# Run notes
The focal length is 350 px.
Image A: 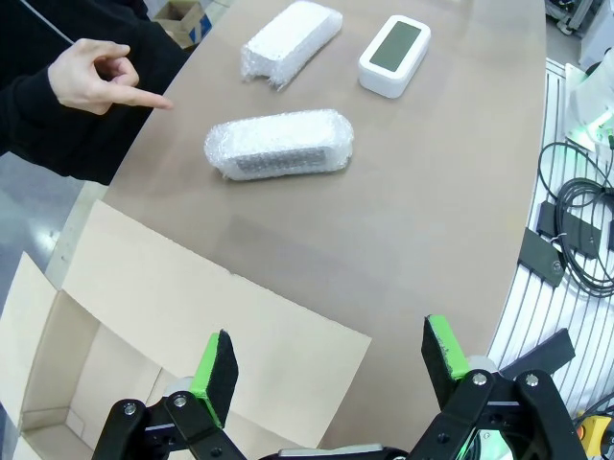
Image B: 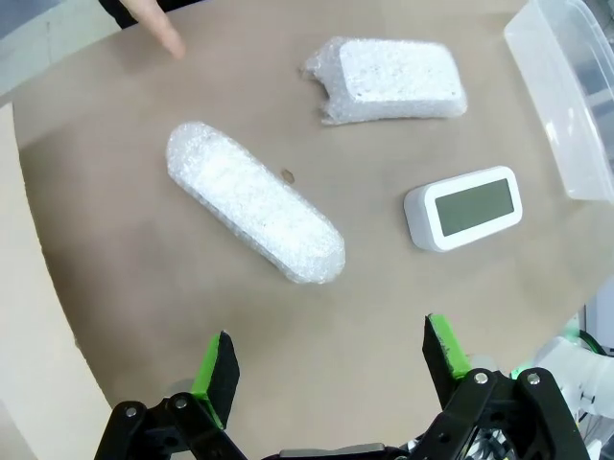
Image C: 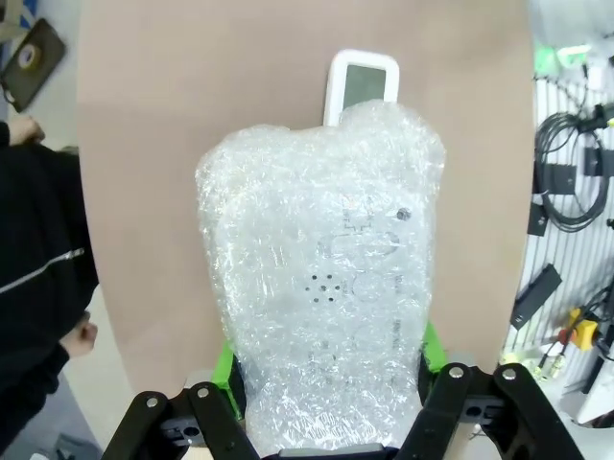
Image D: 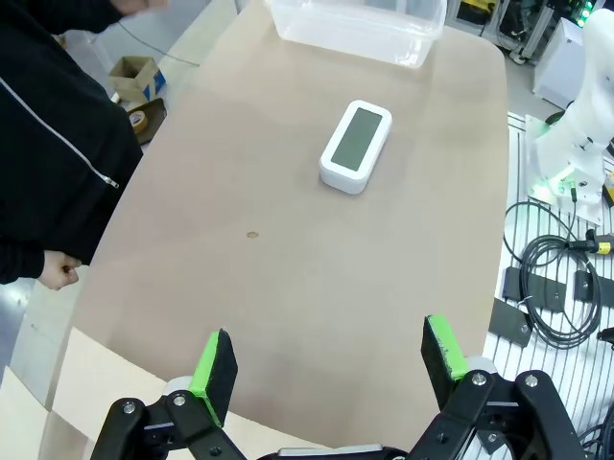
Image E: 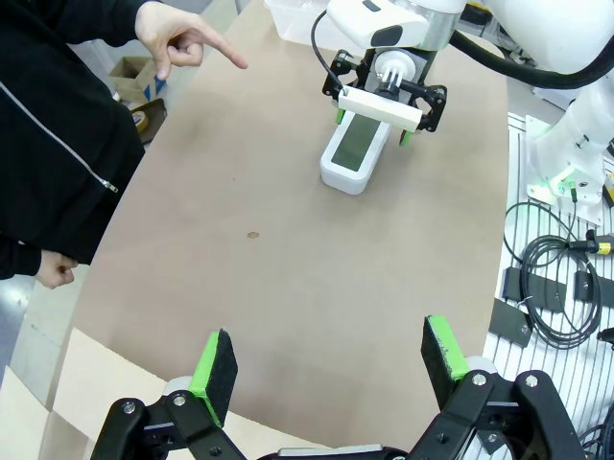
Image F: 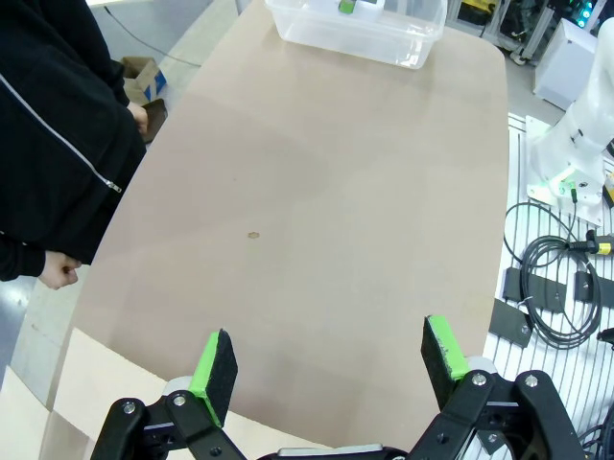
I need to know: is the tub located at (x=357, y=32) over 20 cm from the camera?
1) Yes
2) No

1) Yes

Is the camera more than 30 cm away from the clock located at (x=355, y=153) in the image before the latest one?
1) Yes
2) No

1) Yes

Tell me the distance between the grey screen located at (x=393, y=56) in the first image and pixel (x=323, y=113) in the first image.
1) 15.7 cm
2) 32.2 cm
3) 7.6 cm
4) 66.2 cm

1) 15.7 cm

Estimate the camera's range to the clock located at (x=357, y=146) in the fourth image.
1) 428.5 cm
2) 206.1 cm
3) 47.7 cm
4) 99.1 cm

3) 47.7 cm

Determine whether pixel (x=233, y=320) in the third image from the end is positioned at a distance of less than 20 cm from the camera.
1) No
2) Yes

1) No

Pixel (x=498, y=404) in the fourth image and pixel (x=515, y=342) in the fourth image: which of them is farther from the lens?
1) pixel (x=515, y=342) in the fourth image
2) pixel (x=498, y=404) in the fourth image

1) pixel (x=515, y=342) in the fourth image

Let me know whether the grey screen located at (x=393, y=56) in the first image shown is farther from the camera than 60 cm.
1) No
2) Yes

1) No

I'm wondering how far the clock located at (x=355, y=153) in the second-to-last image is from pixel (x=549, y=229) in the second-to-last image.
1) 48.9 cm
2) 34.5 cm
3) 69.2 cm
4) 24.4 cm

1) 48.9 cm

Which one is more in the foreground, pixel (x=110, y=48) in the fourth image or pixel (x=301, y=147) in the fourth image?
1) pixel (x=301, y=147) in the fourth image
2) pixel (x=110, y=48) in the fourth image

1) pixel (x=301, y=147) in the fourth image

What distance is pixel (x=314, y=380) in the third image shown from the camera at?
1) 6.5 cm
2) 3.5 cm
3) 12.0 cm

3) 12.0 cm

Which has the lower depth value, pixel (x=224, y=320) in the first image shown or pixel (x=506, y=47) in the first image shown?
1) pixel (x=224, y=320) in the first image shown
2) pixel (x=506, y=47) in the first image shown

1) pixel (x=224, y=320) in the first image shown

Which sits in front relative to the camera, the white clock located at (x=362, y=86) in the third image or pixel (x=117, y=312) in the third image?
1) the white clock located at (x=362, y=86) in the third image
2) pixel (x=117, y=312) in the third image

1) the white clock located at (x=362, y=86) in the third image

